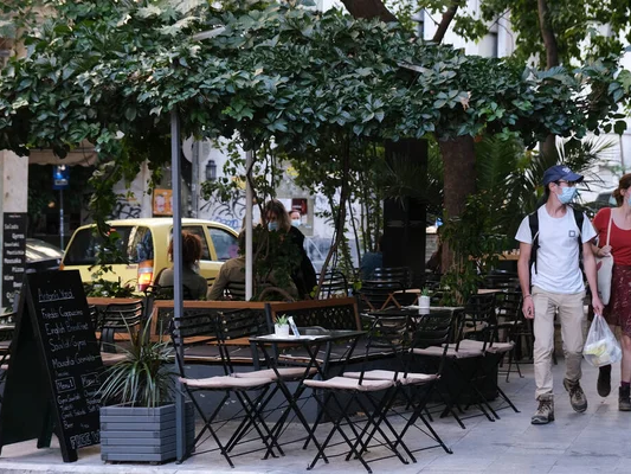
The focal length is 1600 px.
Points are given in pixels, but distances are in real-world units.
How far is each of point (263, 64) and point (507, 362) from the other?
732 centimetres

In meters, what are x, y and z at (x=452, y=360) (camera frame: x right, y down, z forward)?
(1.05, 0.94, 12.20)

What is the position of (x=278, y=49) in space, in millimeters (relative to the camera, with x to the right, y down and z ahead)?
(-244, -1248, 10633)

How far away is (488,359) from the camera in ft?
42.1

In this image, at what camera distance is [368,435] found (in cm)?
1063

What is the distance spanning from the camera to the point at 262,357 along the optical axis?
12180 millimetres

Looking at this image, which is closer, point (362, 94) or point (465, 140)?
point (362, 94)

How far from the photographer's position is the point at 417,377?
10.2m

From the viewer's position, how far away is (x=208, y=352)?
42.0 feet

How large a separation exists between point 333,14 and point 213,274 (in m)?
10.5

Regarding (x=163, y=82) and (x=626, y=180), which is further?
(x=626, y=180)

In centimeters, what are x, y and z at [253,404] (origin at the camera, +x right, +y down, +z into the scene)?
(-40, 110, 1049)

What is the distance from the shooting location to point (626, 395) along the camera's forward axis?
488 inches

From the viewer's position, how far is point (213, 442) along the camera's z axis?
11179 mm

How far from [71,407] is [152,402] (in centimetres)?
69

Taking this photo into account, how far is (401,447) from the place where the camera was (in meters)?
10.6

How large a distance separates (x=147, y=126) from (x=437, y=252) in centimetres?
930

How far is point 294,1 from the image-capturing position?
11.2 metres

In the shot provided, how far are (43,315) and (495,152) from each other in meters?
7.46

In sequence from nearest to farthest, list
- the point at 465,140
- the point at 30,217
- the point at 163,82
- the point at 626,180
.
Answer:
1. the point at 163,82
2. the point at 626,180
3. the point at 465,140
4. the point at 30,217

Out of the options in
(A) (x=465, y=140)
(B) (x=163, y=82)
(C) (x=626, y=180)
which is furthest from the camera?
(A) (x=465, y=140)

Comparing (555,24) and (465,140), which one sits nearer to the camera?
(465,140)

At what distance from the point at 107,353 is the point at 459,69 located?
3.82 meters
